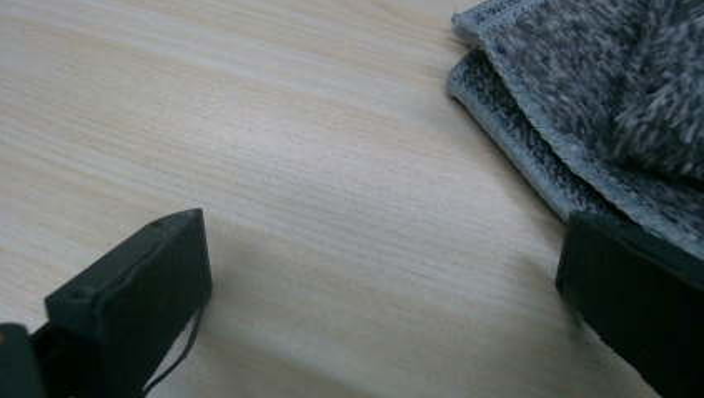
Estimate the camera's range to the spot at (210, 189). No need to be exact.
11 centimetres

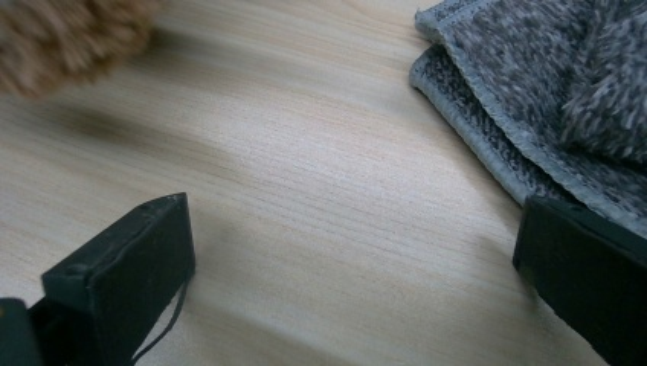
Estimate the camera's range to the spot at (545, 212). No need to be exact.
7 centimetres

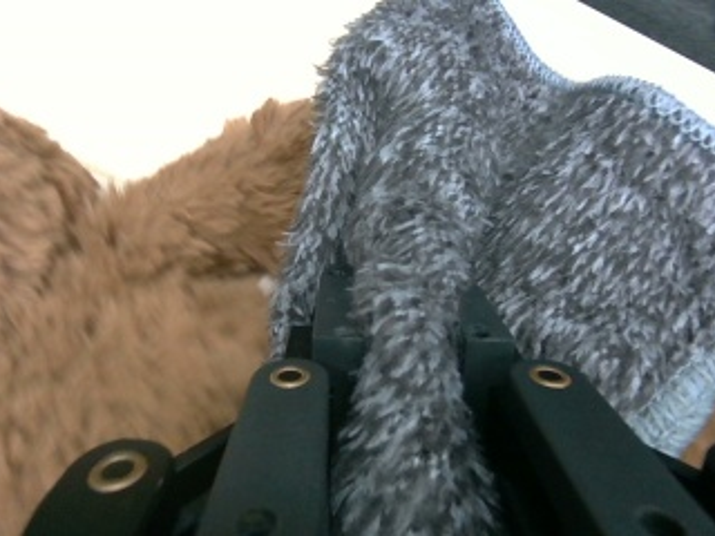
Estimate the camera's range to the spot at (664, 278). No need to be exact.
11 centimetres

